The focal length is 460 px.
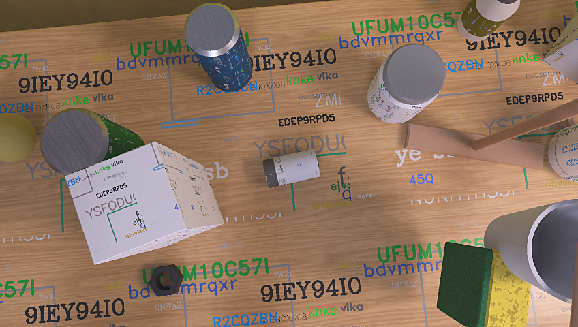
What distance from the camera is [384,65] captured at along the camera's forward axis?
1.546ft

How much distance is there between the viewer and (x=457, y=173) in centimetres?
54.3

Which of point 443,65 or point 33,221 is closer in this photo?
point 443,65

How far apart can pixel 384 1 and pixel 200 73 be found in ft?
0.80

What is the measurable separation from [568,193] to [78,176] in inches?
20.67

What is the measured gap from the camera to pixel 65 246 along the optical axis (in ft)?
1.78

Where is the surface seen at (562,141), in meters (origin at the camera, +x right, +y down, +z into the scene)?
(0.306, -0.025, 0.512)

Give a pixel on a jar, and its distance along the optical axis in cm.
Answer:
(406, 83), 45.1 cm

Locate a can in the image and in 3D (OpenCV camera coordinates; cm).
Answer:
(219,45), at (-6.5, -10.9, 42.6)

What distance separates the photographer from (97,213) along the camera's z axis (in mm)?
355

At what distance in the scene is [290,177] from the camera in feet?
1.70

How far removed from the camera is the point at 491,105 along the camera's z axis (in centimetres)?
55.1

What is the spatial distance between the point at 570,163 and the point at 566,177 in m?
0.03

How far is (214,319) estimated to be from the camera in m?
0.53

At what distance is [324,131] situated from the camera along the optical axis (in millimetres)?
551

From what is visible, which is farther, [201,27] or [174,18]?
[174,18]

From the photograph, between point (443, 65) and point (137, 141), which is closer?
point (443, 65)

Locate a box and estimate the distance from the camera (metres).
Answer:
(142, 201), 0.355 metres

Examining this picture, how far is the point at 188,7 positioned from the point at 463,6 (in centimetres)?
55.9

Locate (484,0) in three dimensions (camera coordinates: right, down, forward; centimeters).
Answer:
(20.9, -17.4, 48.9)

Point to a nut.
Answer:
[159, 287]
